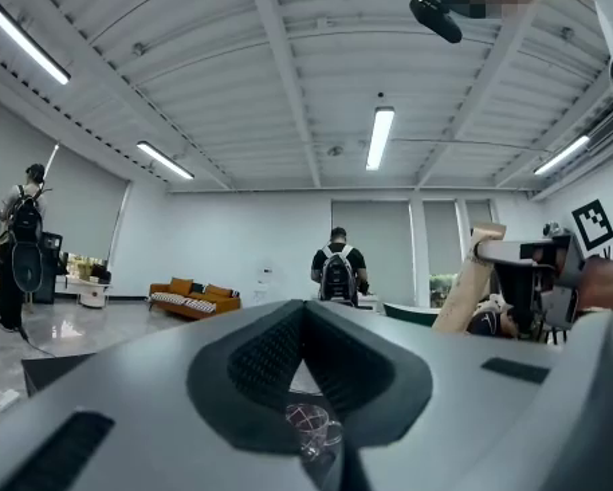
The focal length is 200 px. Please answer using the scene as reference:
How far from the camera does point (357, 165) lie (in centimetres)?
315.9

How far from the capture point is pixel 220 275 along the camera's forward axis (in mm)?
3833

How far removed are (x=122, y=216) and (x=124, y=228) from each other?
0.832ft

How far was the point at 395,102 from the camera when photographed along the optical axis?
1.74 metres

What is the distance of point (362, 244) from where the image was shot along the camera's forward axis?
3.66 meters

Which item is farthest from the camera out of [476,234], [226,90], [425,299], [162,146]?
[425,299]

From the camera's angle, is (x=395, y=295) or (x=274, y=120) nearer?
(x=274, y=120)

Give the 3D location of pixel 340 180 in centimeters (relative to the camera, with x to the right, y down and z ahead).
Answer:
(63.2, -119.9, 359.2)

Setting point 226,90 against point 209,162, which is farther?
point 209,162

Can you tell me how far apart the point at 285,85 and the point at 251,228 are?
283.4cm

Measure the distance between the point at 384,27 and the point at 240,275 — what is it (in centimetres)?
405.8

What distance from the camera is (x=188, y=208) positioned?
4.15 meters

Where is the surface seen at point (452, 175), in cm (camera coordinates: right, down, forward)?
(277.8, -122.4, 318.1)

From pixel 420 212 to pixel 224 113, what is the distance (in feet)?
12.01

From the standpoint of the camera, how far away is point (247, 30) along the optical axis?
1011 mm

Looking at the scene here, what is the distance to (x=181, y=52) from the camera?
3.726 feet

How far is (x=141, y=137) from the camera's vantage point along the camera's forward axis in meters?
2.38

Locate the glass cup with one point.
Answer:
[310,428]
